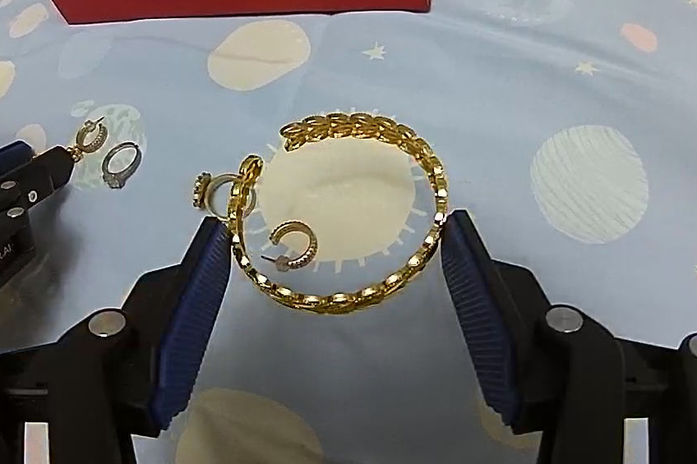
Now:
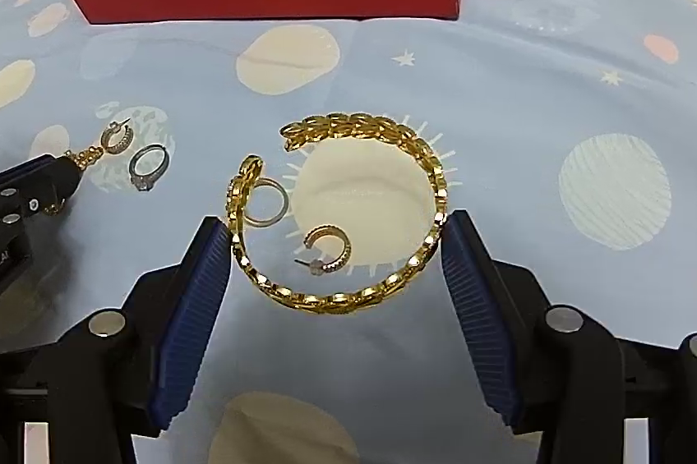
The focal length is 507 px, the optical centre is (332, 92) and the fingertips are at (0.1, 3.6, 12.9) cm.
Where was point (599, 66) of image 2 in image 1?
[573, 56]
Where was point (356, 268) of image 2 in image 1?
[322, 265]
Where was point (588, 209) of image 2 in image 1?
[561, 203]
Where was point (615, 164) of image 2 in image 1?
[589, 156]
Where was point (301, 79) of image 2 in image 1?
[271, 74]
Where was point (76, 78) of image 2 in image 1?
[54, 77]
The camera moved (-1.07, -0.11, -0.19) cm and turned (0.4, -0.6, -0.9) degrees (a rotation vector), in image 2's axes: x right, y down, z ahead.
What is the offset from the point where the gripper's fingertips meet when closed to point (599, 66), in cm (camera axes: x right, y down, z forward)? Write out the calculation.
In image 1: (573, 56)
Lens distortion: too large to triangulate
Depth ~ 20.0 cm
Right of the camera ~ 11.7 cm
Down from the camera ~ -1.2 cm
From the fingertips = (right, down, depth) - fingertips = (11.7, -1.2, 20.0) - (0.1, 3.6, 12.9) = (11.6, -4.8, 7.1) cm
Would closing now pinch that exact spot? no
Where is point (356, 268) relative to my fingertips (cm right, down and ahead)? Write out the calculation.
In image 1: (322, 265)
Lens distortion: small
Without the rotation = (322, 265) rotated by (-0.4, 0.6, 0.9) degrees = (325, 269)
Shift in x = 325 - 356 = -31 px
Pixels from centre = 325 - 332 = -7 px
Depth = (focal length * move right - pixels from centre * move ahead) / shift = (507 * (-1.07) - (-7) * (-0.19)) / (-31) = (-542.49 - 1.33) / (-31) = -543.82 / (-31) = 17.5 cm
Right of the camera ~ 0.9 cm
Down from the camera ~ 6.4 cm
From the fingertips = (right, down, depth) - fingertips = (0.9, 6.4, 17.5) - (0.1, 3.6, 12.9) = (0.8, 2.8, 4.6) cm
Would closing now pinch that exact spot? no
